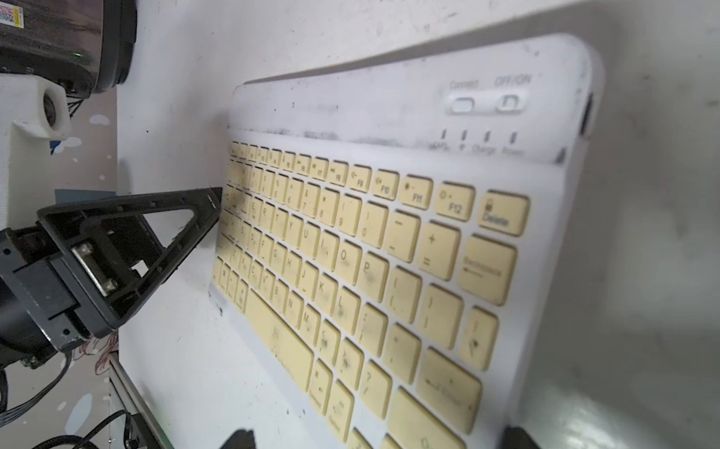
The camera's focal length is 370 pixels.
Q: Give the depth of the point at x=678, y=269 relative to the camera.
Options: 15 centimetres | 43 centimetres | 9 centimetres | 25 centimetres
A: 9 centimetres
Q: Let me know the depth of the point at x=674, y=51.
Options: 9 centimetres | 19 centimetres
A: 9 centimetres
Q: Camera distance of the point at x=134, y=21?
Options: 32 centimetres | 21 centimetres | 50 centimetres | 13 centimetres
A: 50 centimetres
